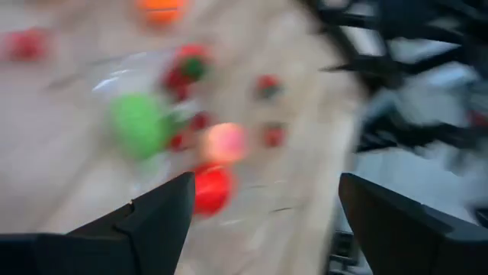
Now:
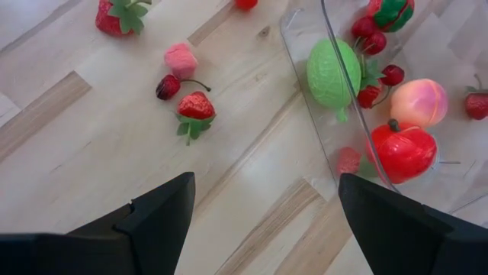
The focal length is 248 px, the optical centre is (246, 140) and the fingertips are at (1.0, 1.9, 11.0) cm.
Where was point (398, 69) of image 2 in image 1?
[205, 115]
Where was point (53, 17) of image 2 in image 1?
out of view
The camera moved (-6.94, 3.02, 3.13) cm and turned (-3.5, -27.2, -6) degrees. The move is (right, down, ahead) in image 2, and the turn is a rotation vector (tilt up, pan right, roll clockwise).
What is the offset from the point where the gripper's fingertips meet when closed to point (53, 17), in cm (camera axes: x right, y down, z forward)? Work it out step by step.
Match in image 1: out of view, so can't triangulate
Estimated depth ≈ 22.1 cm
Right of the camera ≈ -17.4 cm
Down from the camera ≈ -11.2 cm
Offset = (right, down, depth) - fingertips = (-17.4, -11.2, 22.1) - (1.0, 1.9, 11.0) = (-18.4, -13.1, 11.1) cm
Between the fingers? no
